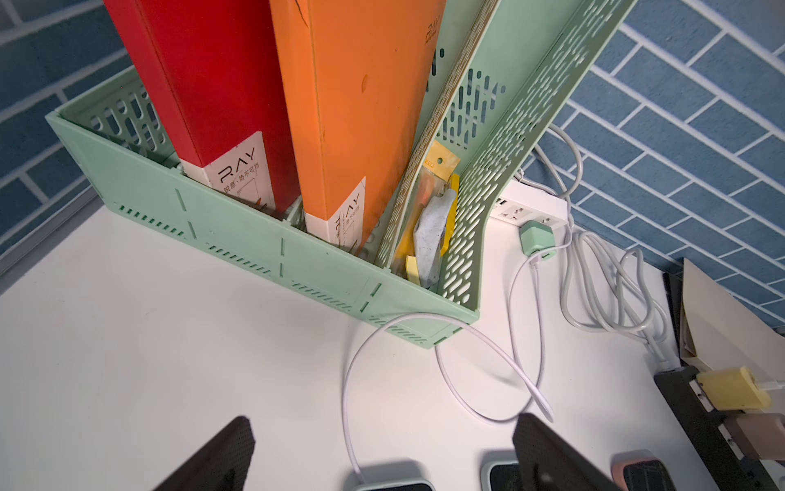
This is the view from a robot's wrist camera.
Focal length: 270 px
**Question:** Would you need to slide right to line up with the power strip?
**Answer:** yes

**Question:** Depth to the power strip, please. Measure in centimetres.
**Answer:** around 38.5 cm

**Question:** Relative to where the hand is now, is the green rack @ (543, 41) left or right?
**Answer:** right

**Question:** In the wrist-mounted camera's picture, how far above or below the tool's aim does the green rack appear in centimetres?
**Answer:** up by 15.0 cm

**Question:** Depth of the green rack from the viewer in centimetres?
**Answer:** around 28.0 cm

